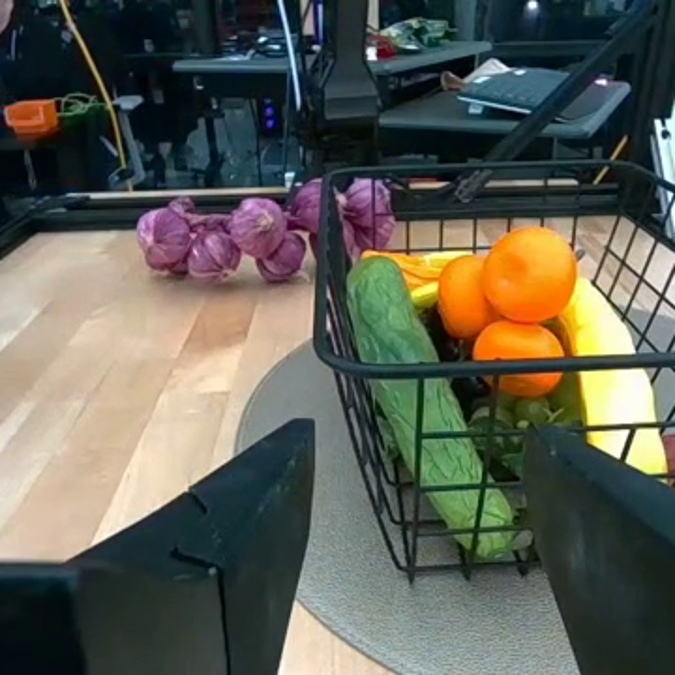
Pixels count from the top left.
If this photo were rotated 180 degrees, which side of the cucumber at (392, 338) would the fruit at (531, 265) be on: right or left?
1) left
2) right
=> 1)
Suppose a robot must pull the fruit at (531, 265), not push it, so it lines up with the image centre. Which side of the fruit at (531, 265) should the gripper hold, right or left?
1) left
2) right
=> 1)
